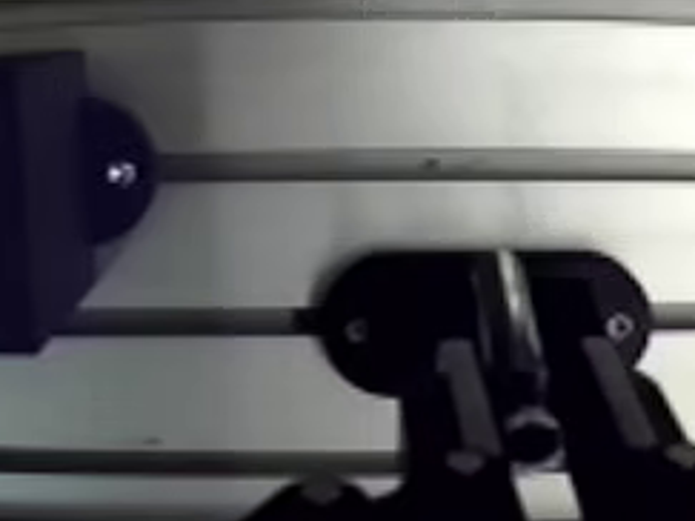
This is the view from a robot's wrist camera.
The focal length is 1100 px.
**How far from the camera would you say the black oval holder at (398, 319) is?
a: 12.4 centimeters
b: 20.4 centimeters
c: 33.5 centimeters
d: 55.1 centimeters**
c

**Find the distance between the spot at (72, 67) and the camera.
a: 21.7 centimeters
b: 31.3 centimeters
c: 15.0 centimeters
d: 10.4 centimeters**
b

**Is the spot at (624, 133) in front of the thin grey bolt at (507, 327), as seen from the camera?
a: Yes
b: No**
b

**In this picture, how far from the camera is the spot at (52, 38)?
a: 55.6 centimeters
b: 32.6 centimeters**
b

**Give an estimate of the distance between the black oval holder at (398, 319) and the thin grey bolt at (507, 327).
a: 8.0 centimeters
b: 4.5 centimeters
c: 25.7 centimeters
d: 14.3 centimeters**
d

